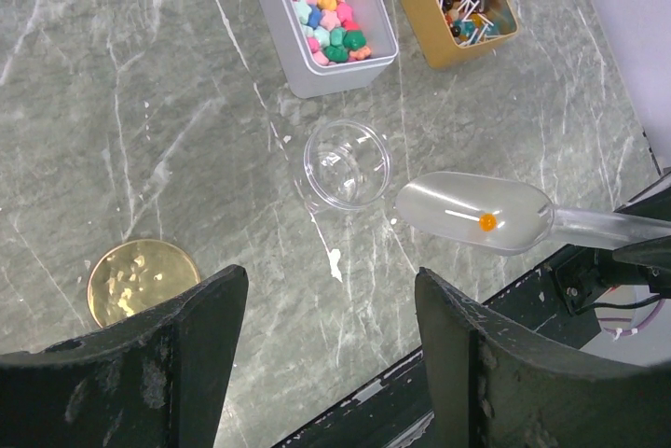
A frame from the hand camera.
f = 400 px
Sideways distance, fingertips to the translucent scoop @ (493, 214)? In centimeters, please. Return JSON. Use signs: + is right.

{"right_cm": 11.6}

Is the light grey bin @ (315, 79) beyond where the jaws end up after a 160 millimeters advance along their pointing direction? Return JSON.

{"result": true}

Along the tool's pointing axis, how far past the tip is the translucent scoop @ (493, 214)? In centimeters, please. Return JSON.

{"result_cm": 11.8}

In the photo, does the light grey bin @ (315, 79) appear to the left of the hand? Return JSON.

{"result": true}

